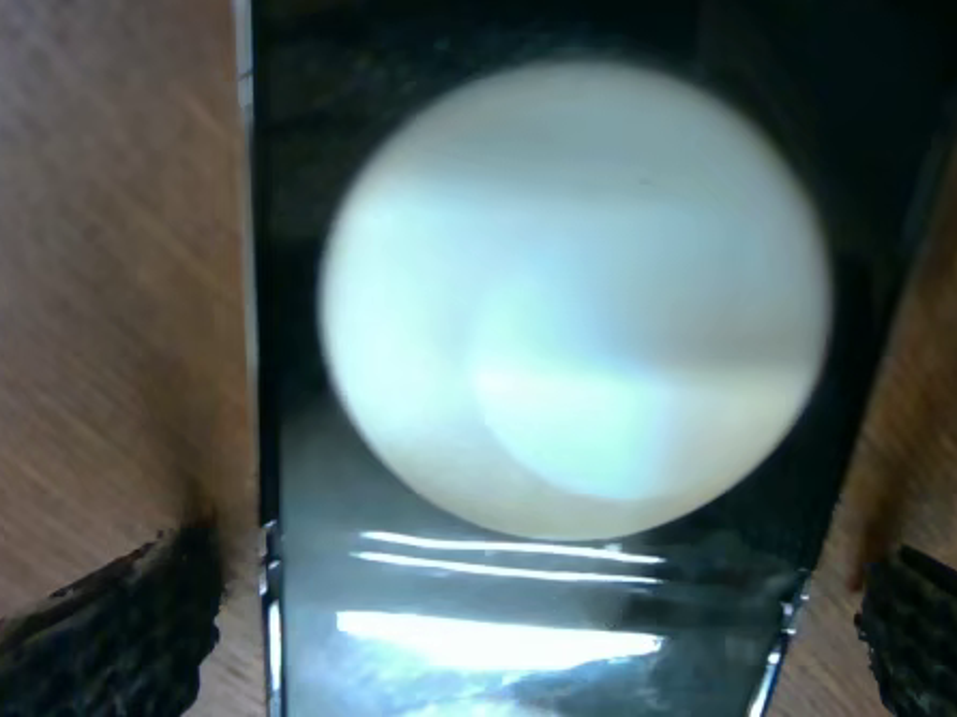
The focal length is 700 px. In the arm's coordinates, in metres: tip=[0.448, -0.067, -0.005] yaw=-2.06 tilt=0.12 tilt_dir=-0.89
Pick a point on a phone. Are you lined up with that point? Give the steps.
Phone: at (436, 617)
Going straight down, the gripper lands at: (547, 578)
Error right in the picture ~ -0.015 m
Error up in the picture ~ -0.004 m
Picture right, in the arm's axes = (cos(yaw), sin(yaw)) = (cos(-2.06), sin(-2.06)) = (-0.470, -0.883)
Picture up, in the arm's axes = (-sin(yaw), cos(yaw)) = (0.883, -0.470)
Move = error right * picture right + error up * picture up = -0.015 * (-0.470, -0.883) + (-0.004) * (0.883, -0.470) = (0.004, 0.015) m
New position = tip + move = (0.448, -0.067) + (0.004, 0.015) = (0.452, -0.052) m
Length of the move = sqrt(0.004**2 + 0.015**2) = 0.016 m
Lined up (within 0.02 m)? 0.016 < 0.02, so yes
